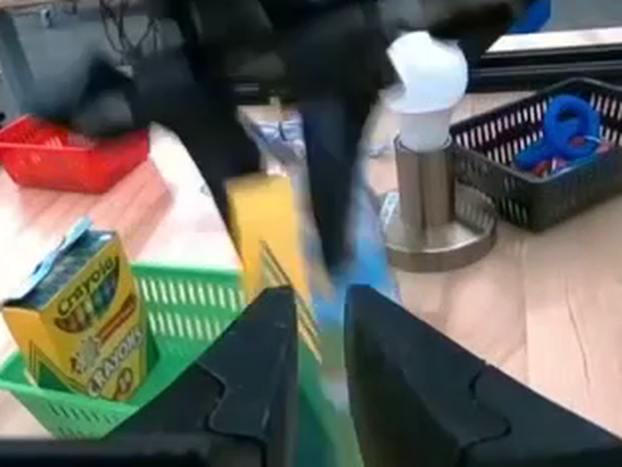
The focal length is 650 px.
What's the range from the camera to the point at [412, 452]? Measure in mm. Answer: 74
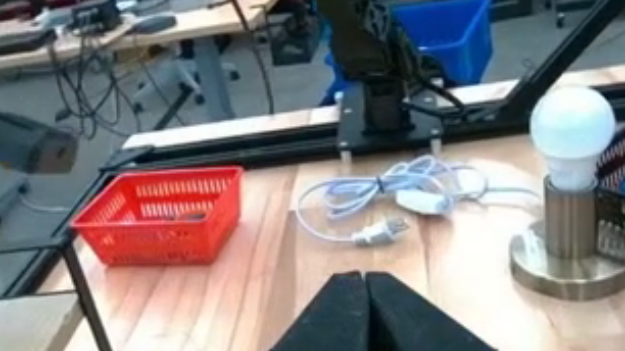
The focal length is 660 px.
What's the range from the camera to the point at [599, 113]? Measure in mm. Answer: 475
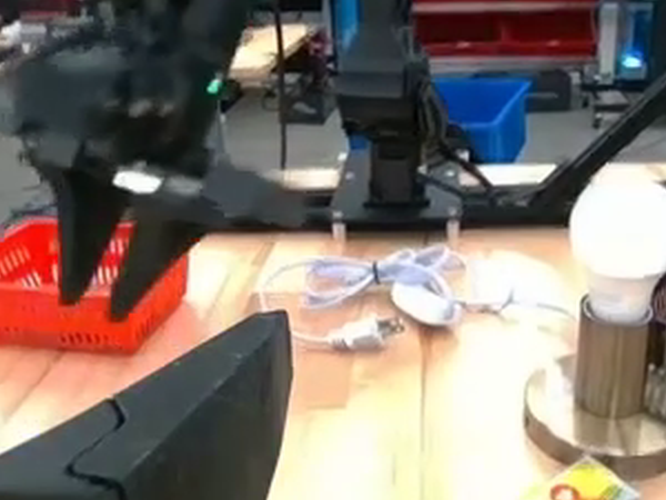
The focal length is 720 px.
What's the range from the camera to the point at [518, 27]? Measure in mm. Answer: 4267
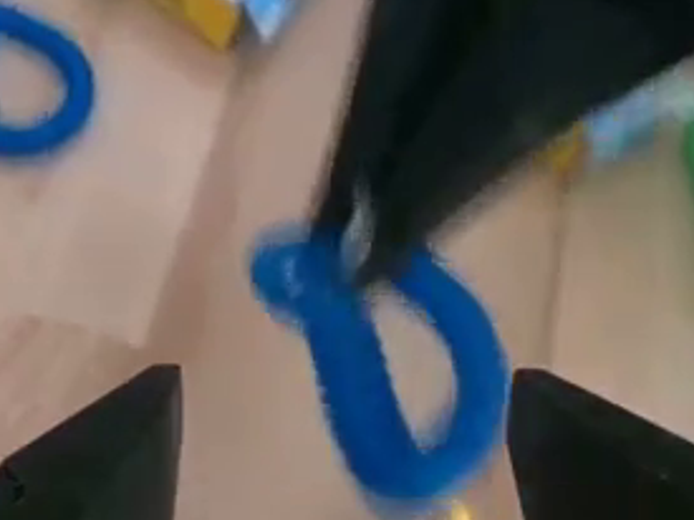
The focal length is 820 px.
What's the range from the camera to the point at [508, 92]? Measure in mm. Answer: 119
